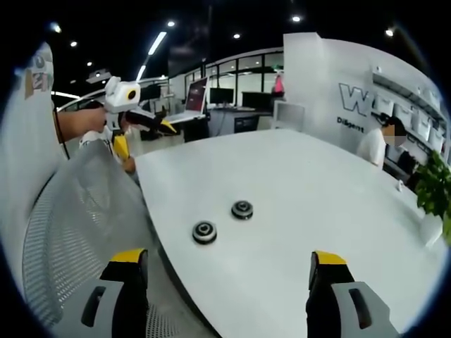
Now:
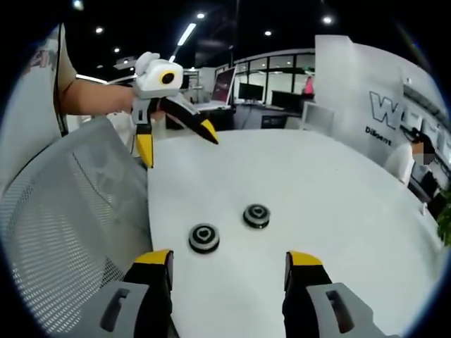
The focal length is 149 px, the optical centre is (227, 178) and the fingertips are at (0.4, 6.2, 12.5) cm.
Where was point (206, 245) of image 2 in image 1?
[206, 237]
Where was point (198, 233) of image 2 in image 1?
[199, 228]
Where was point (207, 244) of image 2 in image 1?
[208, 236]
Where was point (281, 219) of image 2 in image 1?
[265, 210]
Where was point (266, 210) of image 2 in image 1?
[249, 205]
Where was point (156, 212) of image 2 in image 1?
[157, 215]
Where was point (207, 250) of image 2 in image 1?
[208, 241]
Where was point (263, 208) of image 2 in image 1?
[246, 203]
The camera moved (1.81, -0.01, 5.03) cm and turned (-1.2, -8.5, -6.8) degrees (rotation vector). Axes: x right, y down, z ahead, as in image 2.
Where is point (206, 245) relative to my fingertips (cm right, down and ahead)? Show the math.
In image 1: (206, 237)
Lens distortion: small
With the camera's turn undone = (206, 237) rotated by (1.2, 8.5, 6.8) degrees = (222, 231)
Parallax in x = 222 - 206 = 16 px
Pixels from centre = 222 - 227 = -5 px
Depth = (focal length * move right - pixels from centre * move ahead) / parallax = (149 * 1.81 - (-5) * 5.03) / 16 = (269.69 - (-25.15)) / 16 = 294.84 / 16 = 18.4 cm
Right of the camera: about -2.9 cm
Down from the camera: about 8.9 cm
Offset = (right, down, depth) - fingertips = (-2.9, 8.9, 18.4) - (0.4, 6.2, 12.5) = (-3.3, 2.7, 5.9) cm
Is that point where the fingertips would close? no
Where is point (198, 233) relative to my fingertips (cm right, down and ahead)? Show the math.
In image 1: (199, 228)
Lens distortion: small
With the camera's turn undone = (199, 228) rotated by (1.2, 8.5, 6.8) degrees = (216, 221)
Parallax in x = 216 - 198 = 18 px
Pixels from centre = 216 - 227 = -11 px
Depth = (focal length * move right - pixels from centre * move ahead) / parallax = (149 * 1.81 - (-11) * 5.03) / 18 = (269.69 - (-55.33)) / 18 = 325.02 / 18 = 18.1 cm
Right of the camera: about -3.8 cm
Down from the camera: about 7.0 cm
Offset = (right, down, depth) - fingertips = (-3.8, 7.0, 18.1) - (0.4, 6.2, 12.5) = (-4.2, 0.8, 5.6) cm
Is that point where the fingertips would close? no
